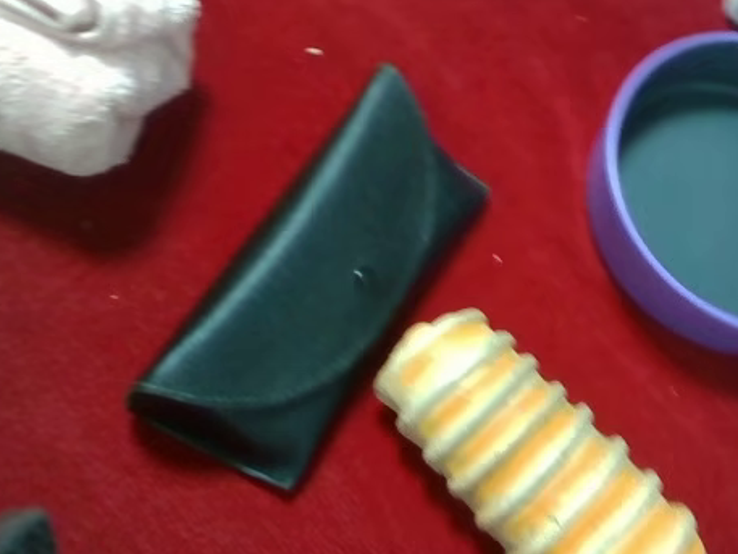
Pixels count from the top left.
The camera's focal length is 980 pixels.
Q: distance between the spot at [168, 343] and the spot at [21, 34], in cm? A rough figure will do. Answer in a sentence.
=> Taking depth into account, the spot at [168, 343] and the spot at [21, 34] are 12 cm apart.
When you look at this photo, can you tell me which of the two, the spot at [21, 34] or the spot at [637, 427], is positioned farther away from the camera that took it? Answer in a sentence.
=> Between the spot at [637, 427] and the spot at [21, 34], the one that lies farther from the camera is the spot at [637, 427].
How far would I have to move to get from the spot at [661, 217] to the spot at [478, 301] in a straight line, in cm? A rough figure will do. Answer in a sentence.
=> The vector from the spot at [661, 217] to the spot at [478, 301] has a length of 10 cm.
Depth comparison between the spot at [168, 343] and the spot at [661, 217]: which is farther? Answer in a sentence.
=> Of the spot at [168, 343] and the spot at [661, 217], the one farther from the camera is the spot at [661, 217].
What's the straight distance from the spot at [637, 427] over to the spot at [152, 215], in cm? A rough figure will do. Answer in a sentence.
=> The spot at [637, 427] and the spot at [152, 215] sit about 23 cm from each other.
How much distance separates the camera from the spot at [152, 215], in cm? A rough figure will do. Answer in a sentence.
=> From where the picture was taken, the spot at [152, 215] is about 43 cm away.
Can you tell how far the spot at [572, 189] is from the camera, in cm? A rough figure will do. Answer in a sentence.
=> As far as I can tell, the spot at [572, 189] is 46 cm from the camera.
